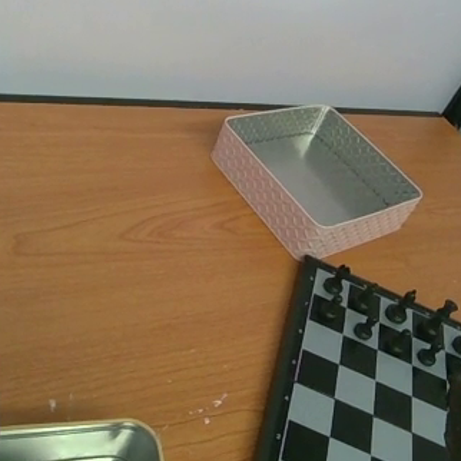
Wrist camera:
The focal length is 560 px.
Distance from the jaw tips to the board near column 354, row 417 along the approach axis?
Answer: 23.6 cm along the approach axis.
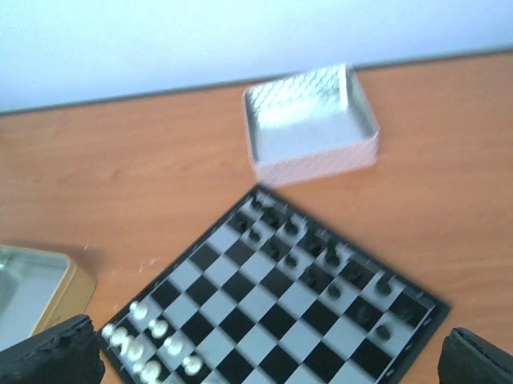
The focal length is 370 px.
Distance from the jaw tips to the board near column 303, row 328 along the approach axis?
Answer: 21.0 cm along the approach axis.
